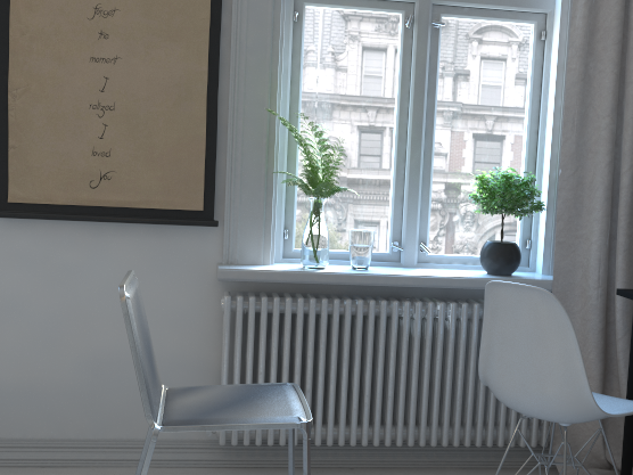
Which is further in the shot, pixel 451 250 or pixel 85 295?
pixel 451 250

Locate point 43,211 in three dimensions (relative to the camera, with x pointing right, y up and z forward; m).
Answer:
(-0.95, 0.09, 3.60)

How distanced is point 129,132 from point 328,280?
872 millimetres

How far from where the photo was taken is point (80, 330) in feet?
12.1

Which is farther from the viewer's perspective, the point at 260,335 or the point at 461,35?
the point at 461,35

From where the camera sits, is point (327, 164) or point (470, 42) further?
point (470, 42)

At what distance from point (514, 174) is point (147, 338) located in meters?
1.53

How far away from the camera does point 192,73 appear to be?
11.9ft

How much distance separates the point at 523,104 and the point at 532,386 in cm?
141

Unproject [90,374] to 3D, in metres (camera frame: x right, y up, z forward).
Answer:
(-0.82, -0.50, 3.69)

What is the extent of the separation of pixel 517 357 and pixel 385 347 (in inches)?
35.8

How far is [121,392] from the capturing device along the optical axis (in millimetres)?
3712

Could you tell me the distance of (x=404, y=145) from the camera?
152 inches

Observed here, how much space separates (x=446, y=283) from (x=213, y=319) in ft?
2.84

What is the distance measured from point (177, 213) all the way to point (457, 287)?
1042 millimetres

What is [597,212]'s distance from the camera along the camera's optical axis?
141 inches

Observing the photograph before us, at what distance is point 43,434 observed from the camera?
3.69m

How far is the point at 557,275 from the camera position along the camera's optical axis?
12.0ft

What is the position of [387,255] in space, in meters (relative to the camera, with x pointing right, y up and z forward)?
(0.28, -0.07, 3.88)

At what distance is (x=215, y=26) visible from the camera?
361 centimetres

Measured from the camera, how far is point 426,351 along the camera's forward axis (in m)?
3.68
